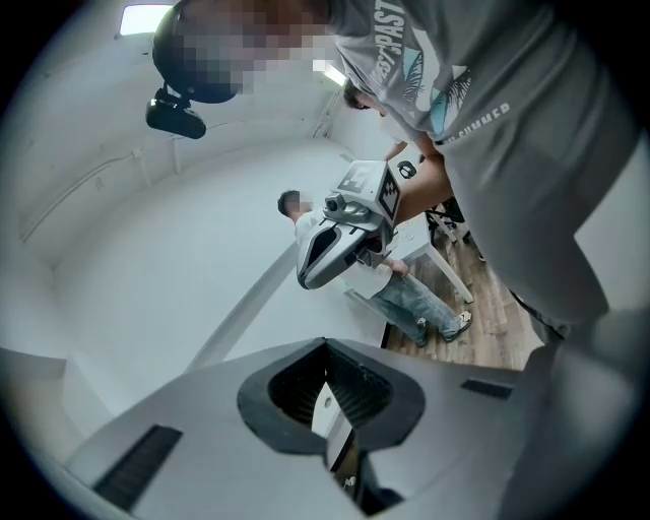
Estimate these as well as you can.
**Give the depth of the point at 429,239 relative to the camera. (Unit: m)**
0.862 metres

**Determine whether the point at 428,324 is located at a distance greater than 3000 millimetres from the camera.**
No

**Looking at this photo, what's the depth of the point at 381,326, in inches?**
60.1 inches

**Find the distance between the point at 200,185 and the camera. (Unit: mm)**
1221 millimetres

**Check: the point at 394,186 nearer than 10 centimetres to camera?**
No

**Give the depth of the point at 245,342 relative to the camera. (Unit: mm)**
964 millimetres

